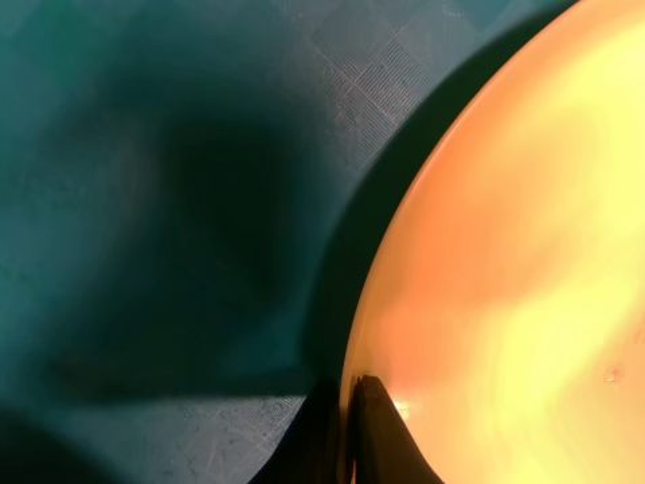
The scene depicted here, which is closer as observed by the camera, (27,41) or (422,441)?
(27,41)

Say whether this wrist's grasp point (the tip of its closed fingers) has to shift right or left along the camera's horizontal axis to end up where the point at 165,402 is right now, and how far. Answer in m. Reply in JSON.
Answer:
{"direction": "left", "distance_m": 0.039}

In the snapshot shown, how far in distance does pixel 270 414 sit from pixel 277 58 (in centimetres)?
7.7

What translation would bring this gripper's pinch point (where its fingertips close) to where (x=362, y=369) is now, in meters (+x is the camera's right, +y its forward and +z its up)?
(0.004, 0.002, 0.006)

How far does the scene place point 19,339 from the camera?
0.09 metres

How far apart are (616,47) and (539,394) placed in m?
0.08

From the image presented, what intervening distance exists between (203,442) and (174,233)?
49 mm

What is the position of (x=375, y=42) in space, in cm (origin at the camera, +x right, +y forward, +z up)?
(1.1, 8.7, 4.0)

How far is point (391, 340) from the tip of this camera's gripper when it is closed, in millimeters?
16

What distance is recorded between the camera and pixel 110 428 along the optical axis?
9.9 cm

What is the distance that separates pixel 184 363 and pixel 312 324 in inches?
1.14

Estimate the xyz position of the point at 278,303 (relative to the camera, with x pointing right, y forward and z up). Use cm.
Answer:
(-0.9, 9.6, -1.3)

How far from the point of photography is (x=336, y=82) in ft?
0.29

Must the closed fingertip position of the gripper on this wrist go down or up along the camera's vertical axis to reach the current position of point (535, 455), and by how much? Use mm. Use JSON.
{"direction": "down", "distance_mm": 21}

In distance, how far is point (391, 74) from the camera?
3.49 inches

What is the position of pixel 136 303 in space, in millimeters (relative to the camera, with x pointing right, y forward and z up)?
(-39, 93, -13)

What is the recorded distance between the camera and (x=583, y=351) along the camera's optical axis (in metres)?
0.10

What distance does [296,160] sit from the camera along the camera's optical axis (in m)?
0.09

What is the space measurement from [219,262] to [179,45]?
0.141 ft

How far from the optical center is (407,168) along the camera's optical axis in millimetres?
92

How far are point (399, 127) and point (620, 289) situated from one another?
6.9cm

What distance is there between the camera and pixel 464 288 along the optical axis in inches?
3.84

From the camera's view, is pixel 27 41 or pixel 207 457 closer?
pixel 27 41

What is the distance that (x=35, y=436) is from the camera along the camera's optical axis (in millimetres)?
97
